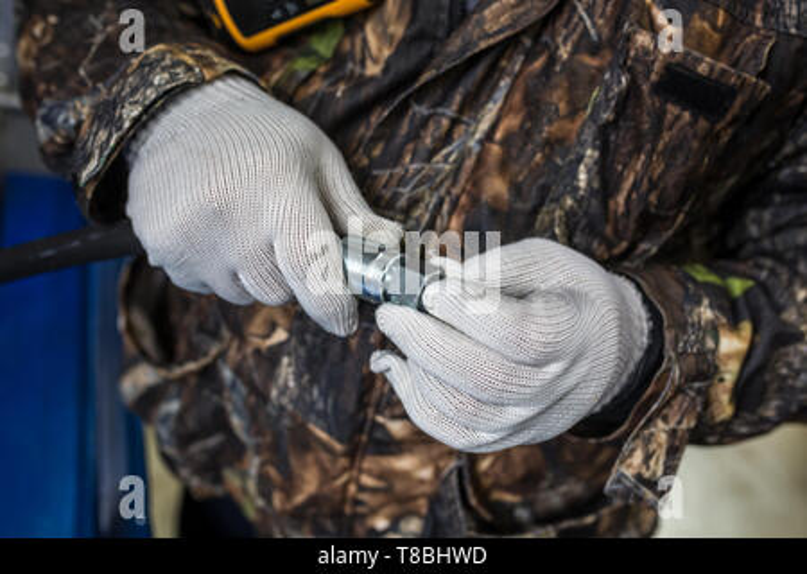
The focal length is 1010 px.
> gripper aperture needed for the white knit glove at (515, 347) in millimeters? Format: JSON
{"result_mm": 103}
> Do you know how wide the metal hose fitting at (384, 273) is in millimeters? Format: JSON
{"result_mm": 29}
